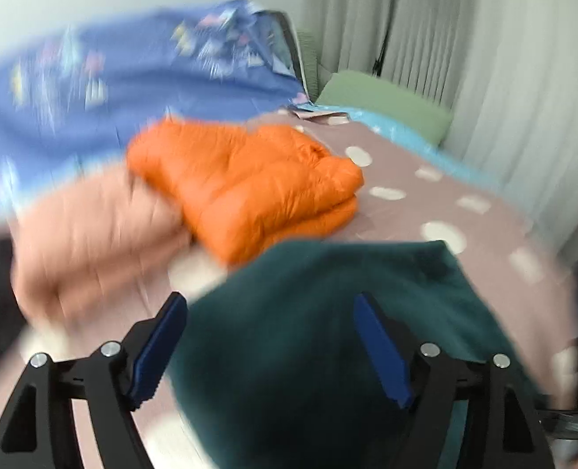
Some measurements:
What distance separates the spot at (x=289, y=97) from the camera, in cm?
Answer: Roughly 99.2 cm.
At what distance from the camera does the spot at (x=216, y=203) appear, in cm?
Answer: Roughly 25.2 cm.
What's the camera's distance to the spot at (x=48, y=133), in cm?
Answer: Roughly 53.3 cm.
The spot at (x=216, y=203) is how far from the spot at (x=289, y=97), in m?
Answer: Roughly 0.906 m.
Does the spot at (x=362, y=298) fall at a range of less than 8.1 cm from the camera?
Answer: No.
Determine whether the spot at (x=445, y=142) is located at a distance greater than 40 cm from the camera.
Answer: Yes.
